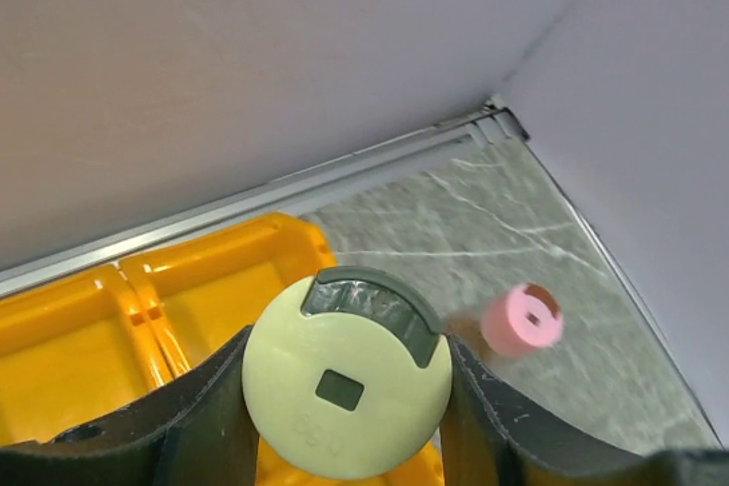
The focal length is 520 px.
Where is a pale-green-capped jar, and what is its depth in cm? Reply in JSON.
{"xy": [347, 387], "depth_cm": 11.8}
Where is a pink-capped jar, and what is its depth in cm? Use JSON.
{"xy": [521, 321], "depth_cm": 35.5}
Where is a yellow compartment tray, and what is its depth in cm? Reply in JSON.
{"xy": [34, 358], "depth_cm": 33.1}
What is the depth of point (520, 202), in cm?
54.4
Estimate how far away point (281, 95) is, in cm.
36.3
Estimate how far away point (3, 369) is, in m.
0.322
